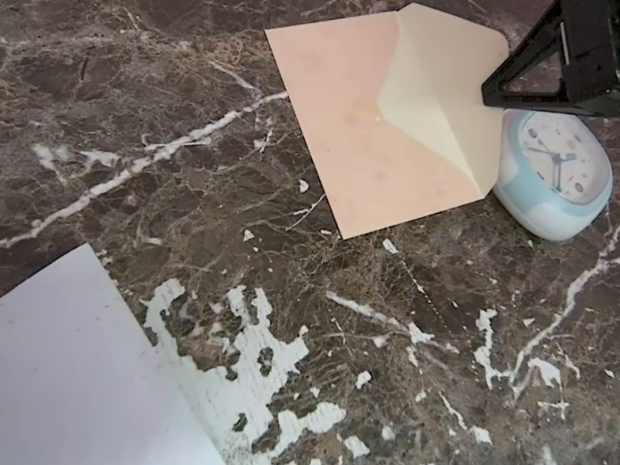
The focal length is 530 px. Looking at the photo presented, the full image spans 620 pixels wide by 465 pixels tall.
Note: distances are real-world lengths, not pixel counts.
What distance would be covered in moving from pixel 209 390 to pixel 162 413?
0.120 feet

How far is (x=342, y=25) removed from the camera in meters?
0.419

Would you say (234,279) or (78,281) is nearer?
(78,281)

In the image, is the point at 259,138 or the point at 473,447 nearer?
the point at 473,447

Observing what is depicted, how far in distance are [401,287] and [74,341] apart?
192 mm

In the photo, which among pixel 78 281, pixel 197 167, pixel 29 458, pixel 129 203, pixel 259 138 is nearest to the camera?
pixel 29 458

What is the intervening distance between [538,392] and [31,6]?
395 millimetres

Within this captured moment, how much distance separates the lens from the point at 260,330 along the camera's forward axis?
0.986ft

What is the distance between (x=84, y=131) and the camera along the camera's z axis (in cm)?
31.3

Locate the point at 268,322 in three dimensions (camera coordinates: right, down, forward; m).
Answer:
(-0.024, 0.047, 0.303)

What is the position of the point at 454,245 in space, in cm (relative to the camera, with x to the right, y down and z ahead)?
(10.1, 0.9, 37.0)

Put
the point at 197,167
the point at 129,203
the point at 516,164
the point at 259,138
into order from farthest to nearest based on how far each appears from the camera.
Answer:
the point at 516,164, the point at 259,138, the point at 197,167, the point at 129,203

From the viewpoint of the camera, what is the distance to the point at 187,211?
315 mm

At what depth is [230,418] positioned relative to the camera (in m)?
0.277

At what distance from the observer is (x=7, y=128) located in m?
0.299

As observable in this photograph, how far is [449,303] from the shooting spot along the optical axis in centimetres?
35.0

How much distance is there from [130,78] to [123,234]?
0.101 meters

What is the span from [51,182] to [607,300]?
0.390 metres

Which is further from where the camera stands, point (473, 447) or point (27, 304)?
point (473, 447)

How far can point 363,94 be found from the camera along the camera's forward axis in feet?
1.302

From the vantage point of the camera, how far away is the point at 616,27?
0.271 m

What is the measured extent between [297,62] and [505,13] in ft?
0.805

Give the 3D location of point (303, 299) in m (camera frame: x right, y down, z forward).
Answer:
(-0.004, 0.037, 0.317)
